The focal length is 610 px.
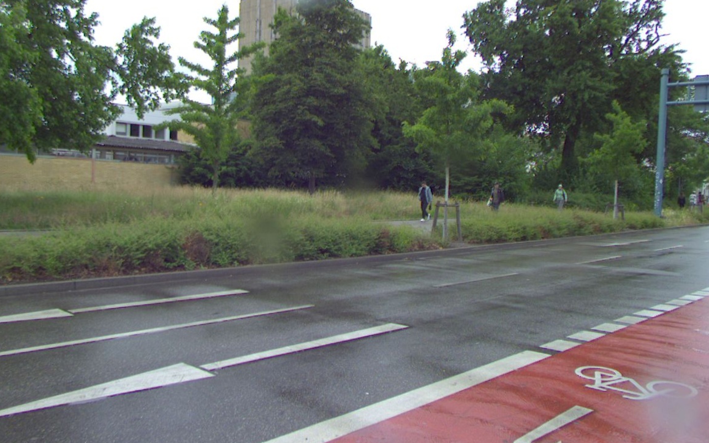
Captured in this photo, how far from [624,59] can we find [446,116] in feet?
98.9

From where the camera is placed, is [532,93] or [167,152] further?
[532,93]

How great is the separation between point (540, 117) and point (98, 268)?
4272cm

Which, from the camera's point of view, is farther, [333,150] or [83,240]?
[333,150]

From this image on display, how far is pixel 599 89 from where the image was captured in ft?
135

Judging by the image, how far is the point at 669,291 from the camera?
10.8 m

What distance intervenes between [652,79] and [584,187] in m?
8.36

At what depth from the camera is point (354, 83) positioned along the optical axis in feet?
92.8

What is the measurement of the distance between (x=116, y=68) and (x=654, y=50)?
36.5m

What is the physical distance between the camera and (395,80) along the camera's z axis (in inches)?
1541

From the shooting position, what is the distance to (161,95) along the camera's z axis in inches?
852

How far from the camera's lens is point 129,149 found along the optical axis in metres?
32.3

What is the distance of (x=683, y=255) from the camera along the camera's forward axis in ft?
58.0

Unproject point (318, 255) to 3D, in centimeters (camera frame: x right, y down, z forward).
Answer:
(-79, 71, 1317)

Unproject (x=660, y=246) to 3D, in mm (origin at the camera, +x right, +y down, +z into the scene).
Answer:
(9310, 716, 20258)

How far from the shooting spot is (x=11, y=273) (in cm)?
875

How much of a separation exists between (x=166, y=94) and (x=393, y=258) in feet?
46.6

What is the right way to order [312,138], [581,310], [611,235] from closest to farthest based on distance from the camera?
[581,310], [611,235], [312,138]

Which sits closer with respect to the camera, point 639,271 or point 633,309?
point 633,309

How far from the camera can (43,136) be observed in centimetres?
1779

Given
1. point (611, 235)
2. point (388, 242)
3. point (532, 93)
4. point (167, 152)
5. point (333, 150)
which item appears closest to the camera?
point (388, 242)

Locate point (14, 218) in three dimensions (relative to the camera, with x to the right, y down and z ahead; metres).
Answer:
(-8.66, -0.06, 14.55)

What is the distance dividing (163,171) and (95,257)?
85.2ft
